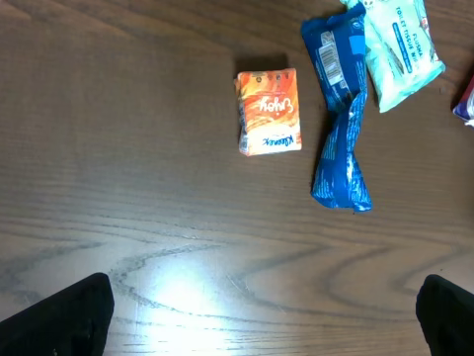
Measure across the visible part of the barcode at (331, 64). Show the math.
Actual span ≈ 3.6 cm
Opposite edges: (325, 44), (337, 82)
Span in the image = √((337 − 325)² + (82 − 44)²) = 40 px
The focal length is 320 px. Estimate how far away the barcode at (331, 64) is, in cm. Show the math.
Depth = focal length × actual span ÷ span in the image = 320 × 3.6 ÷ 40 = 28.8 cm
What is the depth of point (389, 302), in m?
0.379
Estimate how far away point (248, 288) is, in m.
0.331
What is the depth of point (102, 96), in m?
0.274
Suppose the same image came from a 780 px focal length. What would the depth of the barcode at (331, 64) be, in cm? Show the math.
Depth = focal length × actual span ÷ span in the image = 780 × 3.6 ÷ 40 = 70.2 cm
